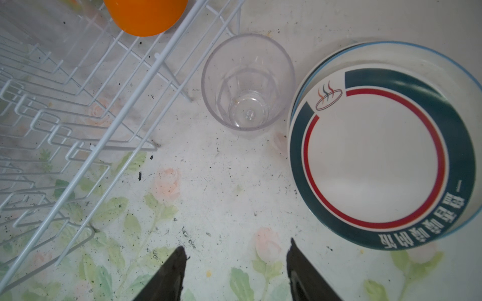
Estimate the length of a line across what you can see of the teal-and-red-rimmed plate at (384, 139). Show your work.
Physical size ~ 20.6 cm
Edge pixels: (385, 42), (385, 249)
Apparent size = 249 - 42 = 207 px
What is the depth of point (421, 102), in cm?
18.0
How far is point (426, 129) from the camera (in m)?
0.18
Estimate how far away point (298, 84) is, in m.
0.23
